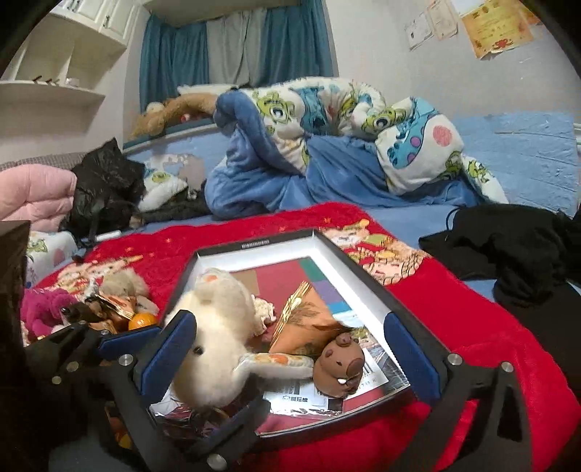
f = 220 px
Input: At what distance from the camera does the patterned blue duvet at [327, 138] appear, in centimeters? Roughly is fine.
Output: 83 centimeters
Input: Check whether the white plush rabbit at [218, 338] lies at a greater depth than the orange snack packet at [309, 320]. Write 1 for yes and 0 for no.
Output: 0
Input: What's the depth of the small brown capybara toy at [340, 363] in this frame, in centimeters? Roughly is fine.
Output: 12 centimeters
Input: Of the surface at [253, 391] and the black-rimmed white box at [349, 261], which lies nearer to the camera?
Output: the surface at [253, 391]
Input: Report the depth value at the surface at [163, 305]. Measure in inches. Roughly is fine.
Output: 11 inches
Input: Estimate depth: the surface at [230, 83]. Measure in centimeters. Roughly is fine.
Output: 147 centimeters
